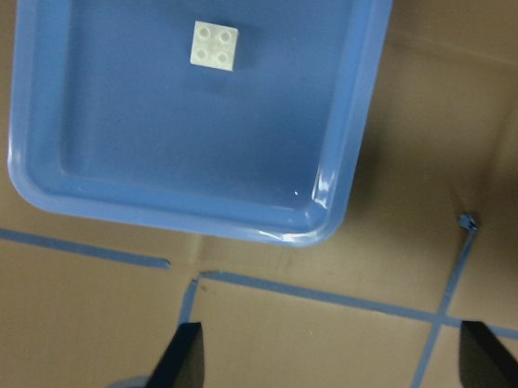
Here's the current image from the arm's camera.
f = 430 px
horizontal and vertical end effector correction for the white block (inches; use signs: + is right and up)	-3.3, 5.8
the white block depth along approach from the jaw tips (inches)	8.5
